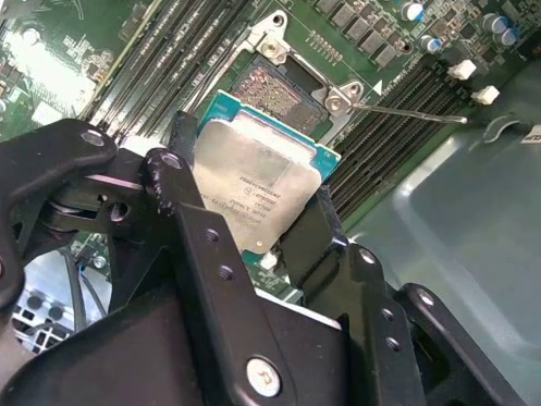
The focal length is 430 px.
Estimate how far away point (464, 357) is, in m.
0.098
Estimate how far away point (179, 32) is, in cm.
21.7
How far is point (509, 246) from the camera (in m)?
0.183
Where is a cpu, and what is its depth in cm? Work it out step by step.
Location: (259, 174)
Edge pixels: (194, 149), (301, 210)
Apparent size = √((301 − 194)² + (210 − 149)²) = 123 px
Physical size ≈ 4.1 cm
Distance = focal length × physical size ÷ apparent size = 430 × 4.1 ÷ 123 = 14.3 cm
